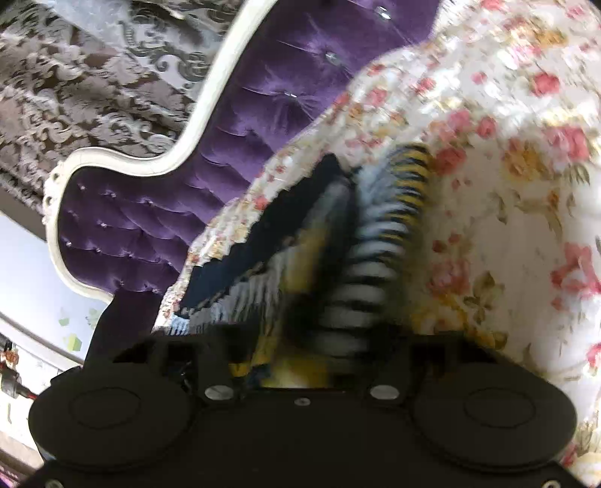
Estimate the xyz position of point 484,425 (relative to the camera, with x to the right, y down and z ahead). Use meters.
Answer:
(0.037, 0.036, 0.039)

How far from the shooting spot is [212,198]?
56.8cm

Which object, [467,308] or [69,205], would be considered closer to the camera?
[467,308]

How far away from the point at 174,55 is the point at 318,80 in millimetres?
238

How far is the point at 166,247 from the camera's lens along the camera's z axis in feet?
2.218

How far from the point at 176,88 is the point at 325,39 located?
285 millimetres

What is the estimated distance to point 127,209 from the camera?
61.2 cm

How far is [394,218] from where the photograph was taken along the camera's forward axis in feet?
0.417

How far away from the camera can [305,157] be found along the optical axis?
322mm

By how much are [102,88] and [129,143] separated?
0.162 metres

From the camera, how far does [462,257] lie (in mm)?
112

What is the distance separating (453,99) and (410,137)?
0.146 feet

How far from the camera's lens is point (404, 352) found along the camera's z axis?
0.073m

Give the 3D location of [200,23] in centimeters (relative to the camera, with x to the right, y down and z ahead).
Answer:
(-14.9, -32.4, 28.8)

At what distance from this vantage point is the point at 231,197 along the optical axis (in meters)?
0.546

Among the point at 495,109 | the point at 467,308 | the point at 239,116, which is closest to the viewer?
the point at 467,308

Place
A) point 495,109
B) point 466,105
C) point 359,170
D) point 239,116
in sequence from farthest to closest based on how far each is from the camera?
point 239,116, point 359,170, point 466,105, point 495,109

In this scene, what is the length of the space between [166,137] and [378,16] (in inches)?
18.76

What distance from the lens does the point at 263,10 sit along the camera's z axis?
27.6 cm

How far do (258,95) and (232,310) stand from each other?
309 mm

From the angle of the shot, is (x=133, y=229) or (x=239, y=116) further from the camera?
(x=133, y=229)

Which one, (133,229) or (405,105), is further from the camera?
(133,229)

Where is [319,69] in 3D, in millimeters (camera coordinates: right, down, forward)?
(20, -233, 316)
